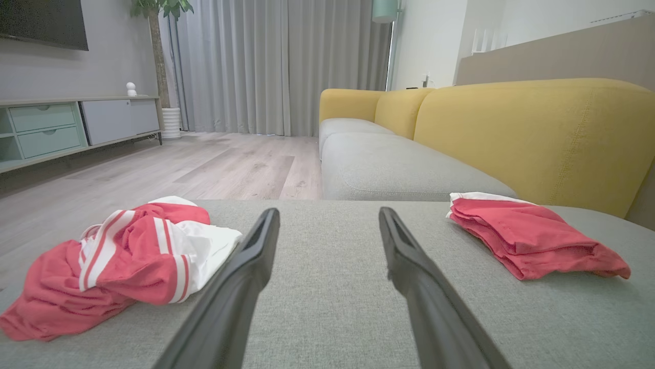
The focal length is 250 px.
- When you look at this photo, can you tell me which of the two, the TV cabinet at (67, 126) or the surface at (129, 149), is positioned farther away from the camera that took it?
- The surface at (129, 149)
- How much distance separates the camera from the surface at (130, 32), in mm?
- About 2515 mm
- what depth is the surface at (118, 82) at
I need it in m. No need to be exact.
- About 2.41 m
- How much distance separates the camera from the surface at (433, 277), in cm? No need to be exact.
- About 7 cm
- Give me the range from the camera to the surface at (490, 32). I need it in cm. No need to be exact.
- About 166 cm
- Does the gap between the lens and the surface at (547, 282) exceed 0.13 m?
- Yes
